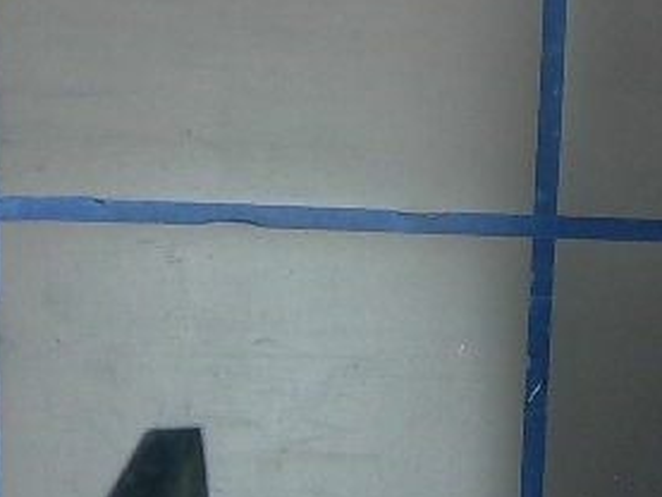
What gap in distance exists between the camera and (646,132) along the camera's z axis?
44.9cm

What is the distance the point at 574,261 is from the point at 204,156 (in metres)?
0.162

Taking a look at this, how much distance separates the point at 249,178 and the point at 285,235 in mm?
28

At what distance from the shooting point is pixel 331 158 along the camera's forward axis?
469 mm

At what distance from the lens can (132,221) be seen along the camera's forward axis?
0.486 metres

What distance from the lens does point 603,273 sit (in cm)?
46.3

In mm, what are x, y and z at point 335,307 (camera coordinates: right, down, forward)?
(2, 25, 481)

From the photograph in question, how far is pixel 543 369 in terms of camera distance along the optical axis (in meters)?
0.474

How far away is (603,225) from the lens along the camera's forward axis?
0.459 metres

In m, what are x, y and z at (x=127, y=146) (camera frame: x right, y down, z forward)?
(-0.084, -0.043, 0.480)

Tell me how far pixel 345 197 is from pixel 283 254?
3.6 centimetres

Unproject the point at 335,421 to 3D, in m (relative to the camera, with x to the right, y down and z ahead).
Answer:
(0.003, 0.074, 0.490)

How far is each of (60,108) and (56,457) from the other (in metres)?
0.152

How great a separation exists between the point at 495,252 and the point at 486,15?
3.89 inches

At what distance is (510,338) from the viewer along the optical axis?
0.473m

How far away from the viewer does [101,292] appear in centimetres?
49.3

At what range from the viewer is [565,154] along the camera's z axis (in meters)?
0.456
